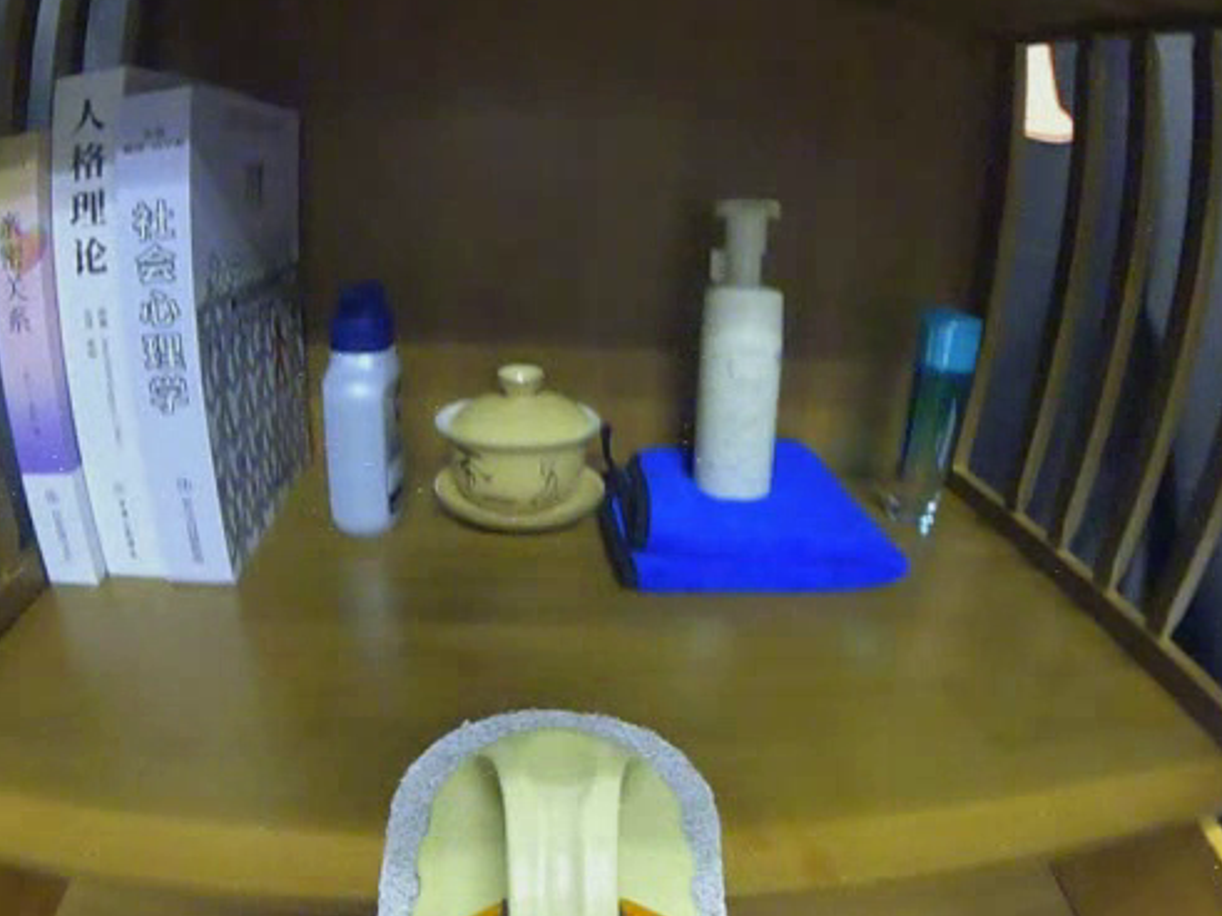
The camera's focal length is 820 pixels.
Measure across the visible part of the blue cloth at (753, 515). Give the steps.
Physical span ≈ 13.7 cm
Endpoints: (603, 515), (867, 515)
Span in pixels = 867 − 603 = 264 px
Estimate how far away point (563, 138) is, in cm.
40.2
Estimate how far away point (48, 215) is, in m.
0.254
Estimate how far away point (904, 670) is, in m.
0.314
